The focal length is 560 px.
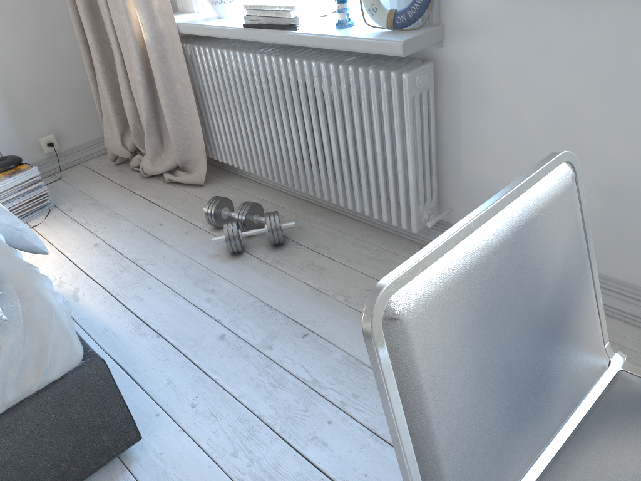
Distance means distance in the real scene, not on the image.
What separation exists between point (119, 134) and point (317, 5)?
4.75ft

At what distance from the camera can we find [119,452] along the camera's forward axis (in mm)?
1361

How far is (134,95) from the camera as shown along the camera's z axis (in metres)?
2.65

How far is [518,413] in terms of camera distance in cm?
70

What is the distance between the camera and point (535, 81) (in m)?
1.47

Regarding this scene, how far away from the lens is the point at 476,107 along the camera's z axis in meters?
1.64

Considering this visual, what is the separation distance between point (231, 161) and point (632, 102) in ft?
5.63

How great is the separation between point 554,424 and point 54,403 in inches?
39.4

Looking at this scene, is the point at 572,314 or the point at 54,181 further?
the point at 54,181

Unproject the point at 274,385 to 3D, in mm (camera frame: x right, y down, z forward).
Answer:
(-127, 373, 1537)

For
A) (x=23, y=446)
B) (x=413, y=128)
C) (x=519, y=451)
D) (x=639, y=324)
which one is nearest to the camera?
(x=519, y=451)

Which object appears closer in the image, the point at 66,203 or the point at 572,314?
the point at 572,314

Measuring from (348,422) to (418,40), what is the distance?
1043 millimetres

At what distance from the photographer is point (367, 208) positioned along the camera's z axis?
2008mm

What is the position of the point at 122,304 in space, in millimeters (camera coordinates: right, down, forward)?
(-709, 193, 1987)

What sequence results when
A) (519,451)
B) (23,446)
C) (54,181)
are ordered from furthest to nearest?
(54,181), (23,446), (519,451)

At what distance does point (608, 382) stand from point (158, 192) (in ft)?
7.55

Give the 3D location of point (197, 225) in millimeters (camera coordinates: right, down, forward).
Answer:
(-528, -107, 2383)

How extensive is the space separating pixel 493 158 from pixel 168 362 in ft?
3.81

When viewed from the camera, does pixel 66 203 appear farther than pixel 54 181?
No

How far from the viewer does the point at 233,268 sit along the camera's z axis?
206 cm

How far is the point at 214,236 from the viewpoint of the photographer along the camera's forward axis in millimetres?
2284

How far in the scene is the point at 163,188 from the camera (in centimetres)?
275
